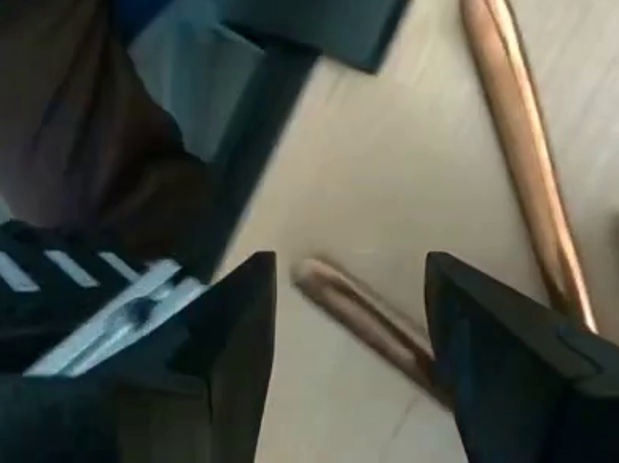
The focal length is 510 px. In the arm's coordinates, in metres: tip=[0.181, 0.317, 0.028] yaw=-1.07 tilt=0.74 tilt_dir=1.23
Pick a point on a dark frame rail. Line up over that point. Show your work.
Dark frame rail: pixel (272, 67)
Going straight down, the gripper lands at: (402, 267)
Error right in the picture ~ -0.038 m
Error up in the picture ~ 0.060 m
Picture right, in the arm's axes = (cos(yaw), sin(yaw)) = (cos(-1.07), sin(-1.07)) = (0.480, -0.877)
Picture up, in the arm's axes = (-sin(yaw), cos(yaw)) = (0.877, 0.480)
Move = error right * picture right + error up * picture up = -0.038 * (0.480, -0.877) + 0.060 * (0.877, 0.480) = (0.034, 0.062) m
New position = tip + move = (0.181, 0.317) + (0.034, 0.062) = (0.215, 0.379) m
Distance to move = sqrt(0.034**2 + 0.062**2) = 0.071 m
Lined up before the move (within 0.02 m)? 0.071 >= 0.02, so no
